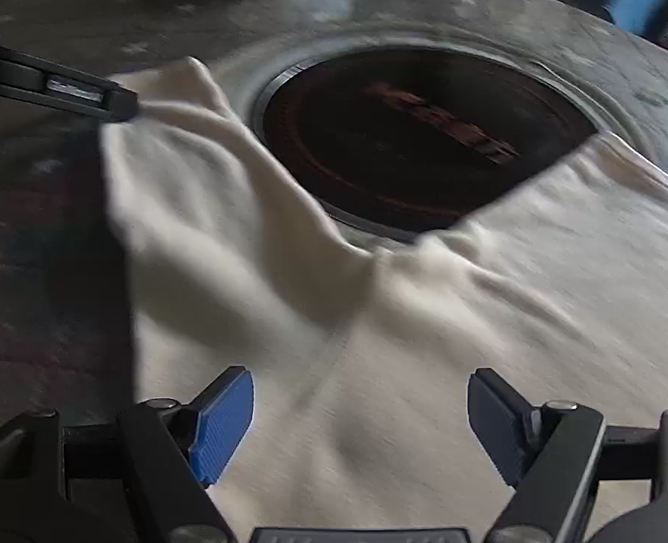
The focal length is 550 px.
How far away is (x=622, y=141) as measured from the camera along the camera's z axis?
30.3 centimetres

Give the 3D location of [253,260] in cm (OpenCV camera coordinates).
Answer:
(-3.4, -0.5, 23.2)

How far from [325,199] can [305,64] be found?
0.531 feet

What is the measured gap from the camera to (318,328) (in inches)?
8.08

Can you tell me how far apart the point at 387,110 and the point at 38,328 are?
0.807 feet

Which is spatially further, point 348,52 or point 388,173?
point 348,52

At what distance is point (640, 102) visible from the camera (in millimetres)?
373

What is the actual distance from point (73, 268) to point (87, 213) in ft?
0.127

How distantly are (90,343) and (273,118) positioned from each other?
0.188m

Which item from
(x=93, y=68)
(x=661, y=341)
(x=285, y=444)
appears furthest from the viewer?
(x=93, y=68)

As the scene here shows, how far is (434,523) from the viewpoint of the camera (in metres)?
0.152

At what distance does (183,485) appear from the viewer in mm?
69

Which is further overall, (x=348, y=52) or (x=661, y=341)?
(x=348, y=52)

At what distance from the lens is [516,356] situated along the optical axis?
198 mm

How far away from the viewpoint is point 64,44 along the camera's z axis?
411 mm

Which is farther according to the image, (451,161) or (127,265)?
(451,161)

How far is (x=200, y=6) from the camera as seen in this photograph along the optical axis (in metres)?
0.466

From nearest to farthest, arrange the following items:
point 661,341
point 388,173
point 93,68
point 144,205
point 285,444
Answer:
1. point 285,444
2. point 661,341
3. point 144,205
4. point 388,173
5. point 93,68

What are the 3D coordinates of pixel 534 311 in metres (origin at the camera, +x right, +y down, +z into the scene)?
(0.083, 0.017, 0.216)

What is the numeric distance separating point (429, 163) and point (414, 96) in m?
0.082

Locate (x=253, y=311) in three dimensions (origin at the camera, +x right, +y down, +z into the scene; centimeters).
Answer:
(-3.1, 1.6, 21.0)

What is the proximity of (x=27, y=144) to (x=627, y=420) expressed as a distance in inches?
13.91

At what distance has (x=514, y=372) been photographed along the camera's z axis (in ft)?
0.634
